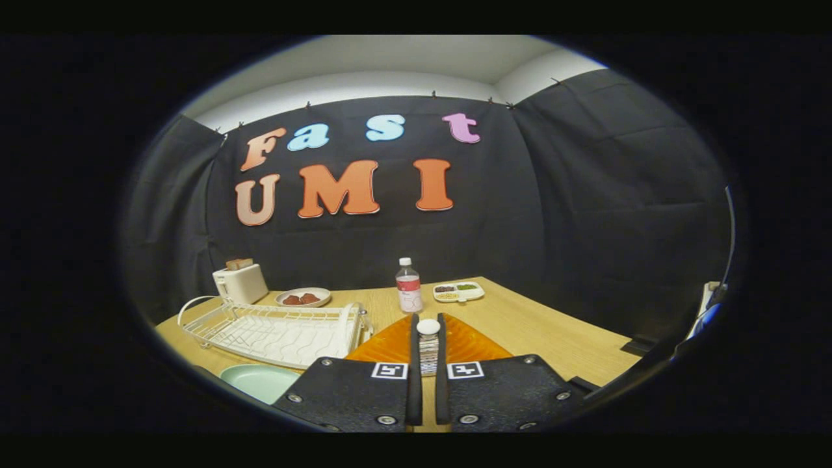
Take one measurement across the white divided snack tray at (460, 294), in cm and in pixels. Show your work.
Actual size: about 16.4 cm
Edge pixels: (432, 291), (483, 291)
Size in pixels = 483 - 432 = 51 px
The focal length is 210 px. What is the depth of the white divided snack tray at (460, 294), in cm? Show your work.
Depth = focal length * actual size / size in pixels = 210 * 16.4 / 51 = 67.5 cm
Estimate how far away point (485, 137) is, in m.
0.86
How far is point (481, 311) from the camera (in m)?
0.52
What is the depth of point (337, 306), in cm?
60.0
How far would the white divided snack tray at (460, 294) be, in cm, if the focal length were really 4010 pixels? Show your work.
Depth = focal length * actual size / size in pixels = 4010 * 16.4 / 51 = 1289.5 cm
